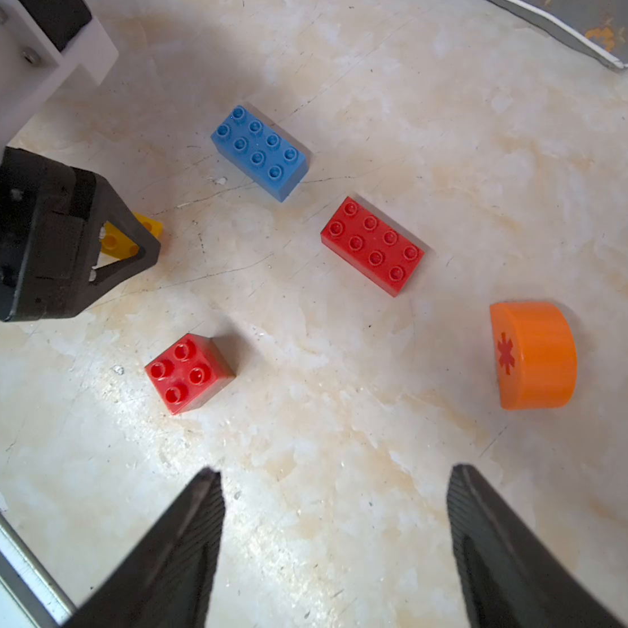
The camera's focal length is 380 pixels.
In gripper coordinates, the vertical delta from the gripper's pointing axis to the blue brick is 4 centimeters up.
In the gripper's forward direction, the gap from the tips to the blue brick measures 22 centimeters.
